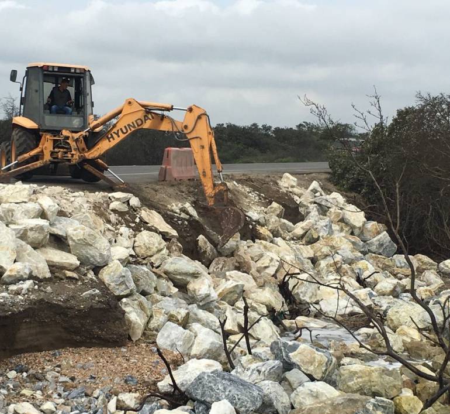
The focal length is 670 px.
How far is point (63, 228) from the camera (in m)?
8.492
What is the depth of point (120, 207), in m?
10.656
